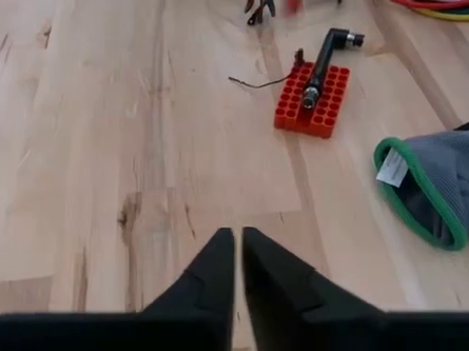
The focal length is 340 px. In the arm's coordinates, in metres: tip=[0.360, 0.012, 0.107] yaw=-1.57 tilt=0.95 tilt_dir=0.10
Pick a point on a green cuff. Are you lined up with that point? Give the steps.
Green cuff: at (389, 142)
Spot straight below the gripper: (244, 322)
Gap right in the picture ≈ 0.100 m
Gap up in the picture ≈ 0.101 m
Picture right, in the arm's axes = (cos(yaw), sin(yaw)) = (cos(-1.57), sin(-1.57)) = (0.001, -1.000)
Picture up, in the arm's axes = (-sin(yaw), cos(yaw)) = (1.000, 0.001)
Move = gap right × picture right + gap up × picture up = 0.100 × (0.001, -1.000) + 0.101 × (1.000, 0.001) = (0.101, -0.100) m
Target = tip + move = (0.360, 0.012) + (0.101, -0.100) = (0.461, -0.088) m
Distance to move = √(0.101² + (-0.100)²) = 0.142 m
Lined up (within 0.02 m)? 0.142 ≥ 0.02, so no
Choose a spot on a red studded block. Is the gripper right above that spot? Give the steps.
Red studded block: at (312, 121)
Spot straight below the gripper: (244, 322)
Gap right in the picture ≈ 0.059 m
Gap up in the picture ≈ 0.136 m
Picture right, in the arm's axes = (cos(yaw), sin(yaw)) = (cos(-1.57), sin(-1.57)) = (0.001, -1.000)
Picture up, in the arm's axes = (-sin(yaw), cos(yaw)) = (1.000, 0.001)
Move = gap right × picture right + gap up × picture up = 0.059 × (0.001, -1.000) + 0.136 × (1.000, 0.001) = (0.136, -0.059) m
Target = tip + move = (0.360, 0.012) + (0.136, -0.059) = (0.496, -0.047) m
Distance to move = √(0.136² + (-0.059)²) = 0.148 m
Lined up (within 0.02 m)? 0.148 ≥ 0.02, so no
